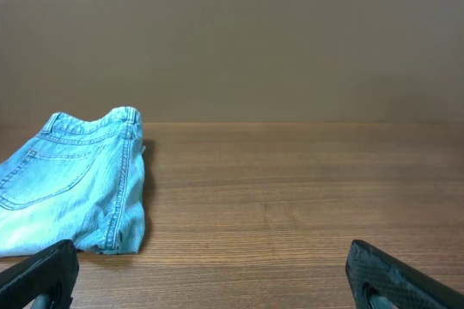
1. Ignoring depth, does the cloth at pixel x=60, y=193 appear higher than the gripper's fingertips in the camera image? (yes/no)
Yes
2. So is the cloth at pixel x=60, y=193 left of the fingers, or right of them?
Left
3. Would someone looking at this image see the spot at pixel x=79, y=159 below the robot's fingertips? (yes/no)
No
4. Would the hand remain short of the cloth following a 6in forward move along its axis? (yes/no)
Yes
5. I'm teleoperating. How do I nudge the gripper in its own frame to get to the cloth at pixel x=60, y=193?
Left by 7.5in, down by 4.8in and forward by 8.5in
